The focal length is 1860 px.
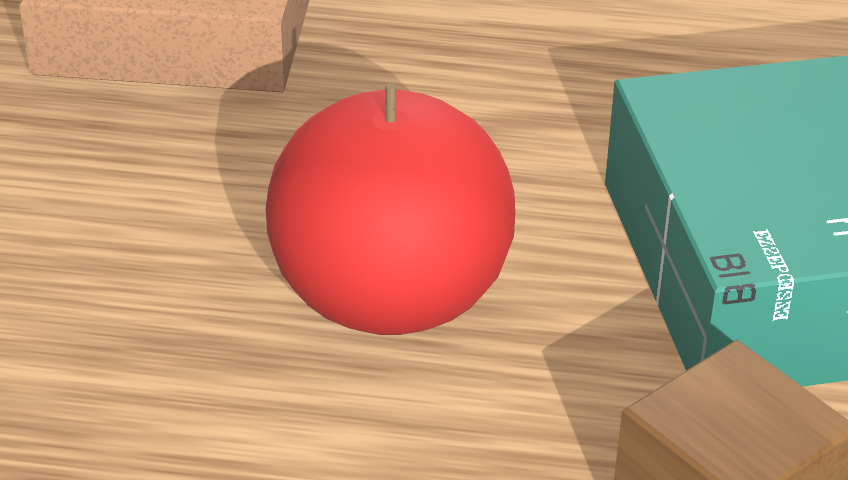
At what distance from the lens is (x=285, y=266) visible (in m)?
0.47

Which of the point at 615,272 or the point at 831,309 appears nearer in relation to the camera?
the point at 831,309

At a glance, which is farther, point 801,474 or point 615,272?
point 615,272

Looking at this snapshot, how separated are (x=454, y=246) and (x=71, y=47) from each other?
0.17m

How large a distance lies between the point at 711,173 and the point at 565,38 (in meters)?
0.13

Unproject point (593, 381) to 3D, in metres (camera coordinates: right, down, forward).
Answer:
(0.043, 0.036, 0.473)

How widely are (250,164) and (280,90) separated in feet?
0.12

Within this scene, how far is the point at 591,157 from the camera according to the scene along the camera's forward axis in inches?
21.43

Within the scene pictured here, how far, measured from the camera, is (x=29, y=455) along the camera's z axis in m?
0.45

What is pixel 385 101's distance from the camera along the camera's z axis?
0.47 m

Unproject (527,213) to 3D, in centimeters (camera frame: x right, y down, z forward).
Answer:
(2.9, -0.7, 52.4)

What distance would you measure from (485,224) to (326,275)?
0.134 ft

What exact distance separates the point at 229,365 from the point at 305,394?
0.073 feet

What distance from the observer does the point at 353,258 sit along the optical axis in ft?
1.47

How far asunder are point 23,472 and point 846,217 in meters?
0.21

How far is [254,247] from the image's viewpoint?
1.678 feet

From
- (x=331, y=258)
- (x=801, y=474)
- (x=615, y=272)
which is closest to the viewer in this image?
(x=801, y=474)

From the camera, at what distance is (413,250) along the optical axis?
447 mm

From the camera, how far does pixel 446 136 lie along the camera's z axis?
0.46m

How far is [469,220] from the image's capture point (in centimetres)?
45.2

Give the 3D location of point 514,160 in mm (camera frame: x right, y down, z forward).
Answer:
(26, -23, 543)

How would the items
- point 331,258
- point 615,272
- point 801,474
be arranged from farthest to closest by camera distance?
point 615,272 > point 331,258 > point 801,474
